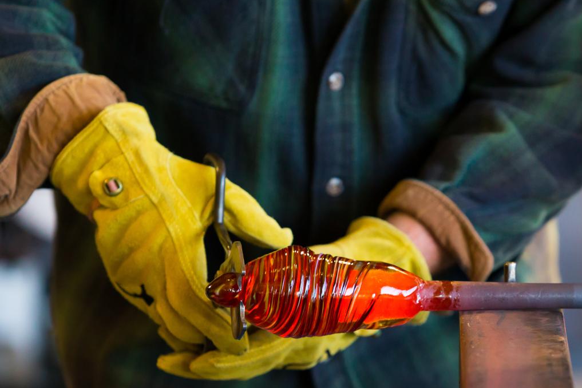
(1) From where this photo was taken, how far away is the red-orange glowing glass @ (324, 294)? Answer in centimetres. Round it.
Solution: 86 cm
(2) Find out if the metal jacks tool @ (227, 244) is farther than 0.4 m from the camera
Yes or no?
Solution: yes
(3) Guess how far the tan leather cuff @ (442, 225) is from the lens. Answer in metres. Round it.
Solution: 1.05 m
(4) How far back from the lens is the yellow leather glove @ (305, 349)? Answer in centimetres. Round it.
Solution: 99 cm
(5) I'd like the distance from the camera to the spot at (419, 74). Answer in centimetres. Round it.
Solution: 112 cm
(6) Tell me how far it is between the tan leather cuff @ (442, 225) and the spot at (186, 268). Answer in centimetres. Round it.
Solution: 23 cm
